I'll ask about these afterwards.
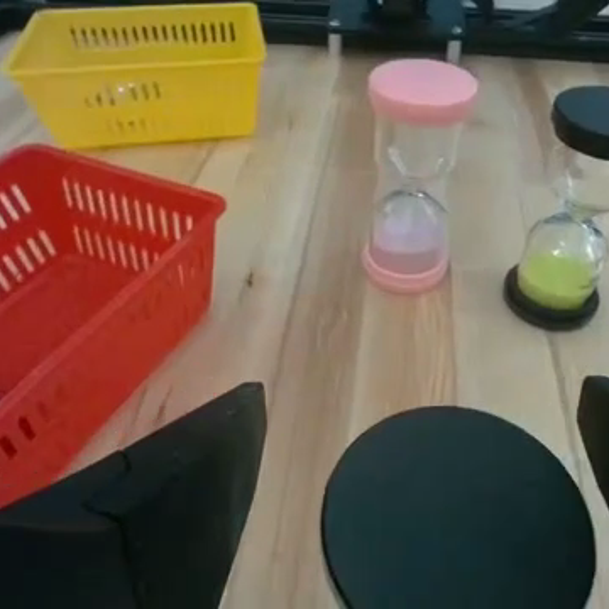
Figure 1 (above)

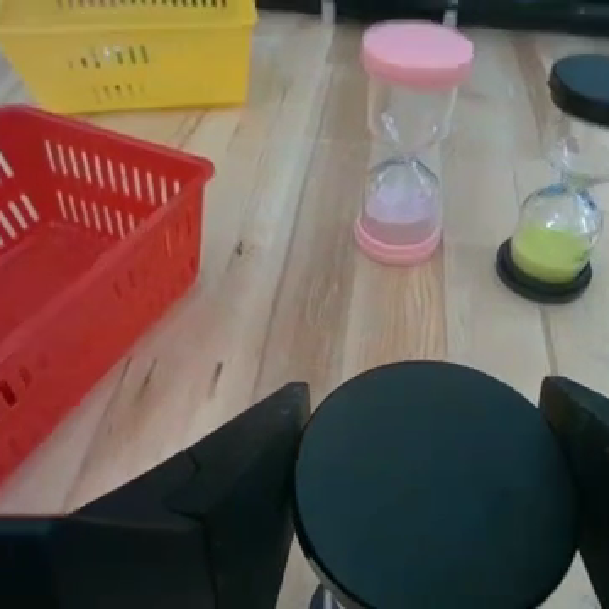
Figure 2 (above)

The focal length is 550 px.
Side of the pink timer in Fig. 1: right.
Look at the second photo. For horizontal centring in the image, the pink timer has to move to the left.
